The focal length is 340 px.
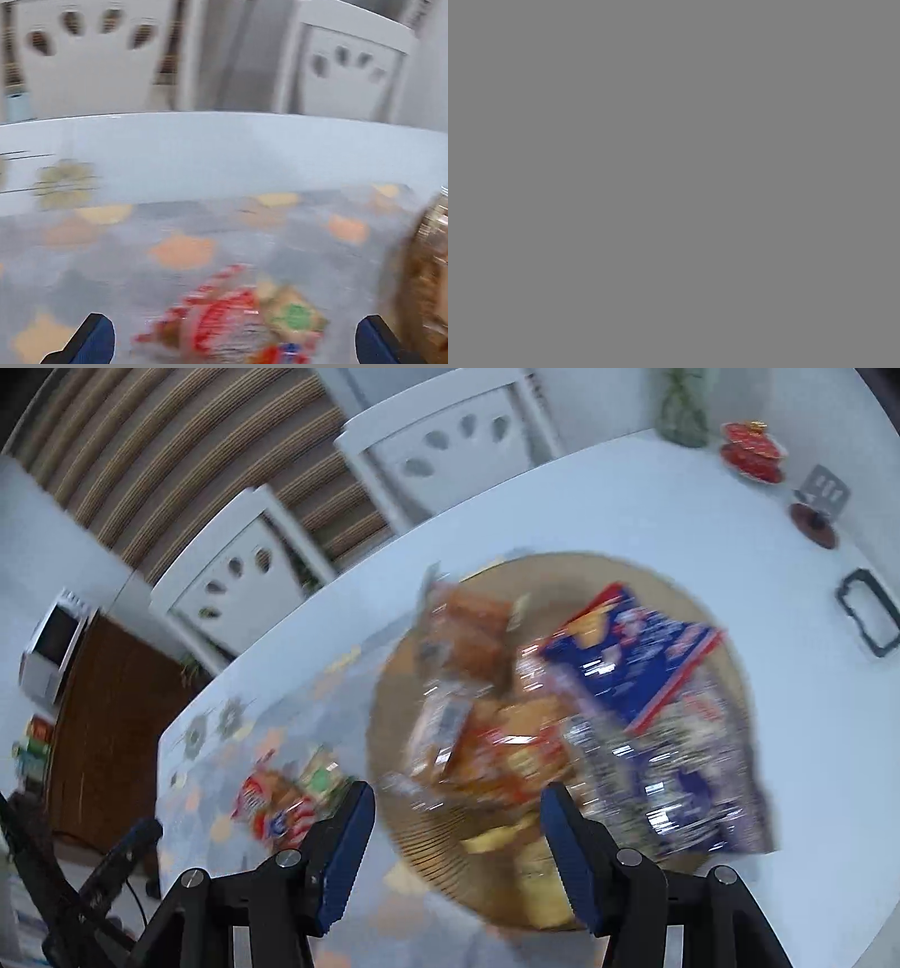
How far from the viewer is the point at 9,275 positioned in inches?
9.61

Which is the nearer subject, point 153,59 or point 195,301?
point 195,301

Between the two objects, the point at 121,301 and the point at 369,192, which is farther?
the point at 369,192

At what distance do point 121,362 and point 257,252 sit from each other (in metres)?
0.164

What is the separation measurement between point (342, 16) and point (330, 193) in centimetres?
39.1

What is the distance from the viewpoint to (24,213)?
295 mm

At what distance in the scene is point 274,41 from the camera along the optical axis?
1052 mm

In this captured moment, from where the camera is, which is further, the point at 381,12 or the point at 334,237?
the point at 381,12

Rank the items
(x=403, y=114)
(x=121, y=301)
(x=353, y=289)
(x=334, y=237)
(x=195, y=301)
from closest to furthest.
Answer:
(x=195, y=301)
(x=121, y=301)
(x=353, y=289)
(x=334, y=237)
(x=403, y=114)

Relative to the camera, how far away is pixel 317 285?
31.0 cm

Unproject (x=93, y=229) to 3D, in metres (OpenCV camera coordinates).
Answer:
(-0.124, 0.043, 0.299)

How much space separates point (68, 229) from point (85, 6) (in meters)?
0.391

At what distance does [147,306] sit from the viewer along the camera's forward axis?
25.6 centimetres

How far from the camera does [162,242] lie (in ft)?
0.999

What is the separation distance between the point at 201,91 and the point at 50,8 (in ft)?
2.643

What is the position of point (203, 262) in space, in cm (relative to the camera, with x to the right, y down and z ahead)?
(-1.8, 7.3, 29.7)

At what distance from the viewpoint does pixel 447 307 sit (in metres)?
0.254

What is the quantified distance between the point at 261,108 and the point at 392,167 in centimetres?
81.3

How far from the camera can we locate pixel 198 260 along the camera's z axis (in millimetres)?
298

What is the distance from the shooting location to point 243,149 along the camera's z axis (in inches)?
17.18

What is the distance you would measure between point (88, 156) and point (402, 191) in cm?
44.5

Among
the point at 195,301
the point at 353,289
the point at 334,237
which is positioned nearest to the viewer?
the point at 195,301

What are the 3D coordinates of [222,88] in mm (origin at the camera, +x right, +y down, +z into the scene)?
(-5, -332, 1166)
